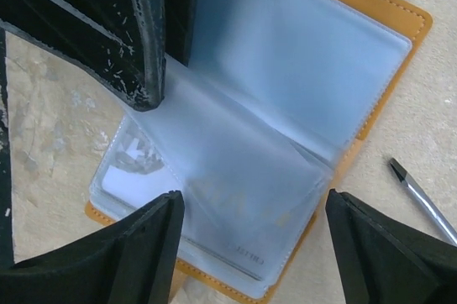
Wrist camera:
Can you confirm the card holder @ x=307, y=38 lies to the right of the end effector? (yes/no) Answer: Yes.
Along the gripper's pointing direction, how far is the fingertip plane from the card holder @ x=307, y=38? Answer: I'd say 1.8 inches.
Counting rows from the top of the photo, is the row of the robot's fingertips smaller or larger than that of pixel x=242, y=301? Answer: The row number is smaller for the robot's fingertips.
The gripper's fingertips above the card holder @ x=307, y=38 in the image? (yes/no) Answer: No.
